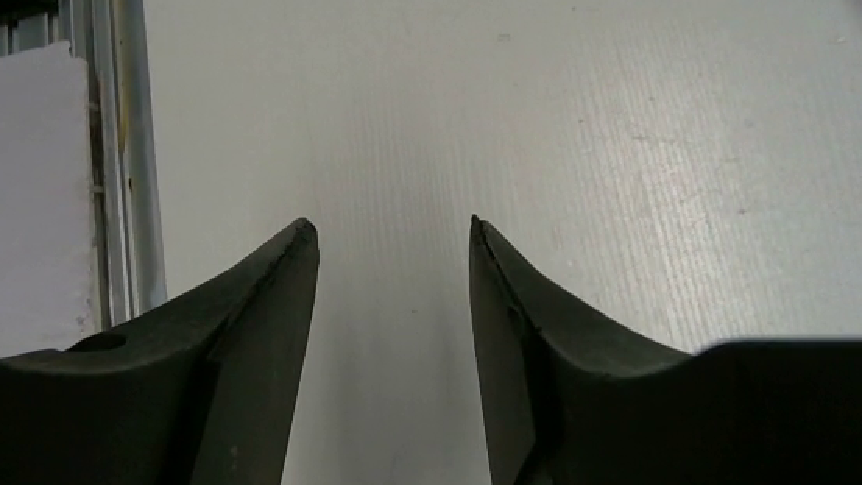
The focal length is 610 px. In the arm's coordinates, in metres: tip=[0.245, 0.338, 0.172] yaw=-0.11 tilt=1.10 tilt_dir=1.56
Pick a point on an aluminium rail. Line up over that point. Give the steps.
Aluminium rail: at (108, 17)
Spot straight below the gripper: (465, 265)
Error right in the image: about -0.220 m
Error up in the image: about 0.150 m
Image right, in the arm's axes = (cos(yaw), sin(yaw)) = (cos(-0.11), sin(-0.11)) = (0.994, -0.110)
Image up, in the arm's axes = (-sin(yaw), cos(yaw)) = (0.110, 0.994)
Move = error right * image right + error up * image up = -0.220 * (0.994, -0.110) + 0.150 * (0.110, 0.994) = (-0.202, 0.173) m
Target = tip + move = (0.245, 0.338) + (-0.202, 0.173) = (0.043, 0.511) m
Length of the move = sqrt((-0.202)^2 + 0.173^2) = 0.266 m
Already lined up (within 0.02 m)? 0.266 >= 0.02, so no
